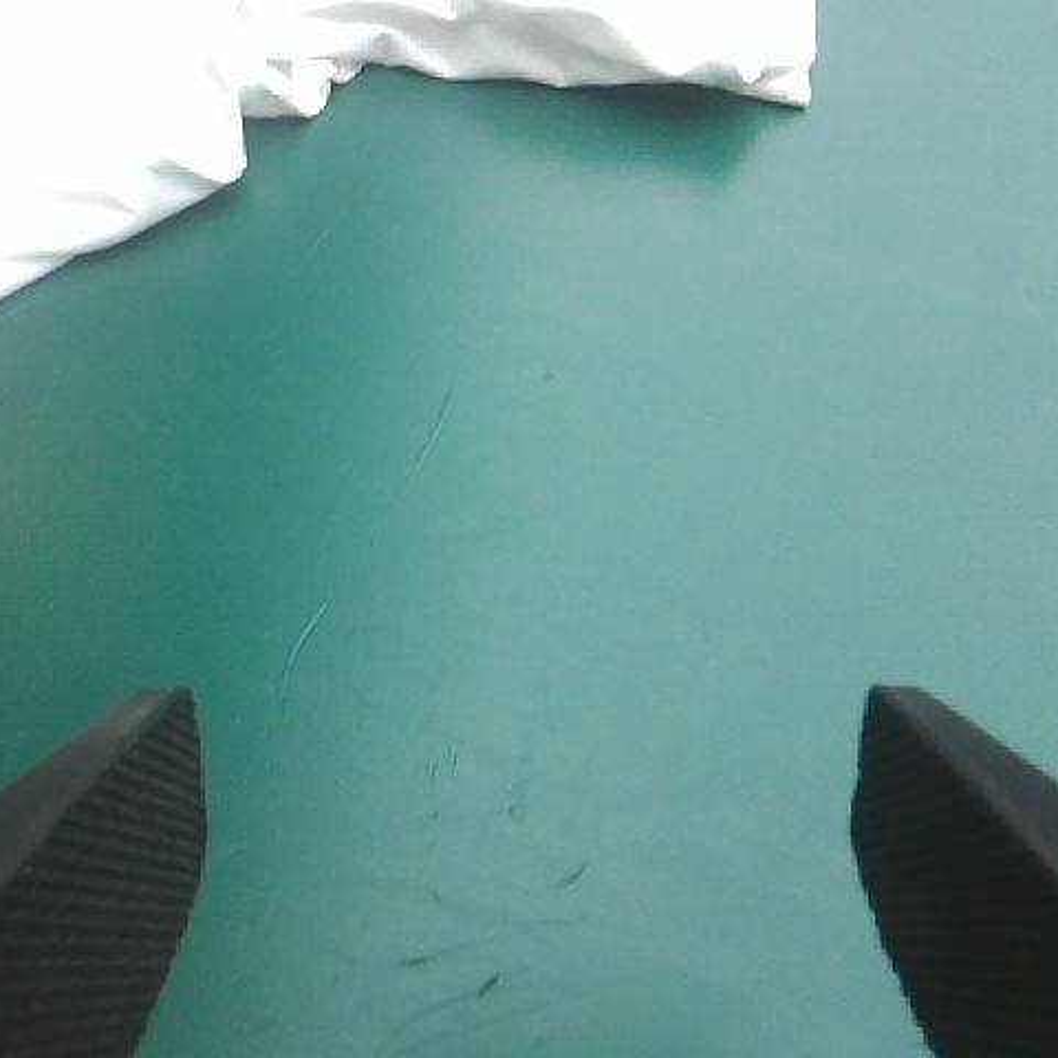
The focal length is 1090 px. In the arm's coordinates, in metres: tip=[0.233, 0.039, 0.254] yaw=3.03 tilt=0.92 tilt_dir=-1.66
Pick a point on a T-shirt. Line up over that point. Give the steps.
T-shirt: at (5, 131)
Going straight down, the gripper lands at: (527, 986)
Error right in the picture ~ -0.186 m
Error up in the picture ~ 0.272 m
Picture right, in the arm's axes = (cos(yaw), sin(yaw)) = (cos(3.03), sin(3.03)) = (-0.994, 0.111)
Picture up, in the arm's axes = (-sin(yaw), cos(yaw)) = (-0.111, -0.994)
Move = error right * picture right + error up * picture up = -0.186 * (-0.994, 0.111) + 0.272 * (-0.111, -0.994) = (0.155, -0.291) m
Goal = tip + move = (0.233, 0.039) + (0.155, -0.291) = (0.388, -0.252) m
Length of the move = sqrt(0.155**2 + (-0.291)**2) = 0.330 m
Lined up already (within 0.02 m)? 0.330 >= 0.02, so no
